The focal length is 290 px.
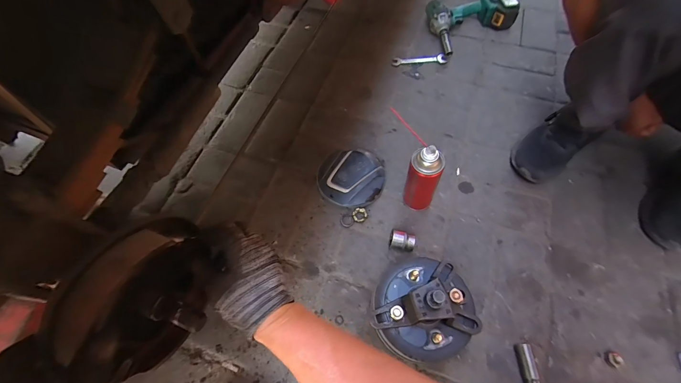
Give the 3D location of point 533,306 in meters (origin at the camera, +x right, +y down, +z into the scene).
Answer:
(0.345, 0.206, 0.526)

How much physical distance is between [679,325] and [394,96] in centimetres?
70.3

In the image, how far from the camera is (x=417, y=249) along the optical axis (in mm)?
595

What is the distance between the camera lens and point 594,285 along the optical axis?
537mm

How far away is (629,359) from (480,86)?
0.647 metres

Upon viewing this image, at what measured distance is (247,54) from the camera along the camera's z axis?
88.3cm

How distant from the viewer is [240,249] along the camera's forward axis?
0.298 metres

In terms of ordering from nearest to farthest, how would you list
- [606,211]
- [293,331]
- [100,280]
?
[100,280] < [293,331] < [606,211]

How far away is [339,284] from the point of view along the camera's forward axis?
0.561 meters

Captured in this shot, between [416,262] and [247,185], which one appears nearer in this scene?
[416,262]

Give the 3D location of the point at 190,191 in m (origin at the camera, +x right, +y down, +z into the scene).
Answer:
(-0.340, -0.001, 0.668)

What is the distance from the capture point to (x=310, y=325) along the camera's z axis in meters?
0.300

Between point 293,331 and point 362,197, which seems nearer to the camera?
point 293,331

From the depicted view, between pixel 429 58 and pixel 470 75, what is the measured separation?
0.405 feet

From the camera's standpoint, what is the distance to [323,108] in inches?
30.30

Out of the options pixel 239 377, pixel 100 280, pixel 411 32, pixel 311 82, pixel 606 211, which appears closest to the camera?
pixel 100 280

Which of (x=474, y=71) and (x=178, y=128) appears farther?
(x=474, y=71)

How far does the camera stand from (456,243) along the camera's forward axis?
591 millimetres

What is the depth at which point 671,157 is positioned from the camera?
61.0cm

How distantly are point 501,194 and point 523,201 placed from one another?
0.147 feet

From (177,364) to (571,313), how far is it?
691 millimetres

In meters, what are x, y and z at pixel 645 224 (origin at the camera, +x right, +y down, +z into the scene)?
(0.604, 0.065, 0.583)

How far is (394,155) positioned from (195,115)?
42.8 centimetres
